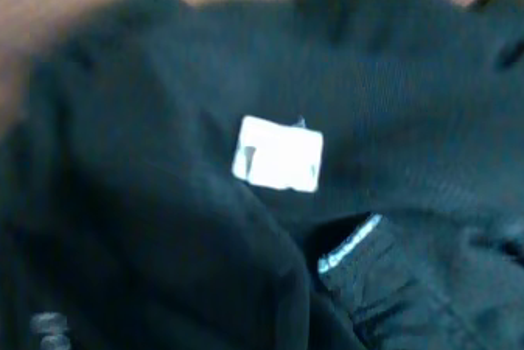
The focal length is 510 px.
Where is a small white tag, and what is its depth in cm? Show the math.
Pixel: (279, 153)
Edge pixels: (237, 149), (320, 157)
Apparent size = √((320 − 237)² + (157 − 149)²) = 83 px
Real size ≈ 3.1 cm
Depth = focal length × real size ÷ apparent size = 510 × 3.1 ÷ 83 = 19.0 cm
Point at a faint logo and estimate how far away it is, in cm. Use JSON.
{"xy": [50, 341], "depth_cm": 15.6}
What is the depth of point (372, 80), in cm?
19.2
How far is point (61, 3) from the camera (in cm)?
23.1
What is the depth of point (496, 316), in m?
0.19
